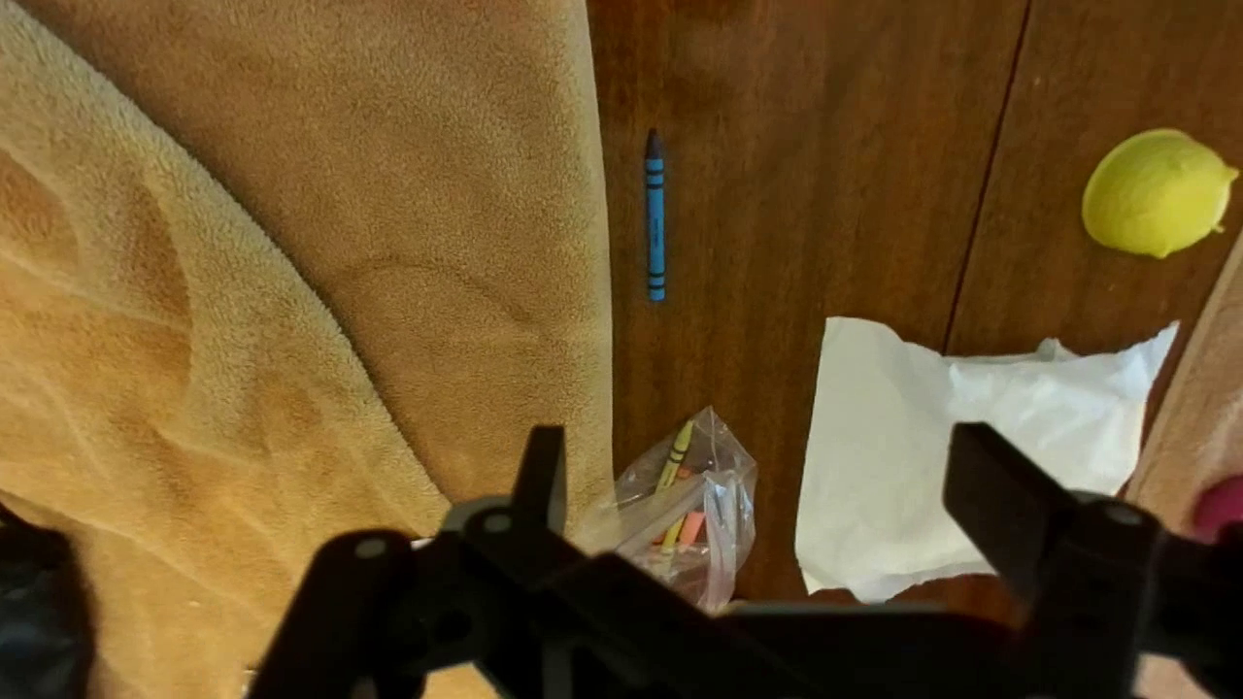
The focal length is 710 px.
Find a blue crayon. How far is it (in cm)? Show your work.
Pixel: (655, 225)
Opposite edges: (654, 130), (657, 301)
Apparent size = √((657 - 654)² + (301 - 130)²) = 171 px
Physical size ≈ 8.5 cm
Depth = focal length · physical size / apparent size = 710 · 8.5 / 171 = 35.3 cm
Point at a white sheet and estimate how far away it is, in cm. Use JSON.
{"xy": [884, 466], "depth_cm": 43.1}
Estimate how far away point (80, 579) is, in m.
0.425
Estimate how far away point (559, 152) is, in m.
0.338
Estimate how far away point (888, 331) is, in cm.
38.3
